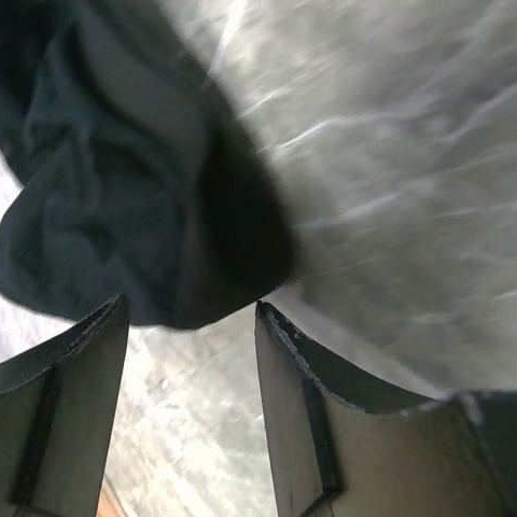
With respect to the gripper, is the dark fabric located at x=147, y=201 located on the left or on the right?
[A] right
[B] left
B
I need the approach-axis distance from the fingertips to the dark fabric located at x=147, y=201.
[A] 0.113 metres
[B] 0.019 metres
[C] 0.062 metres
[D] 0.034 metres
C
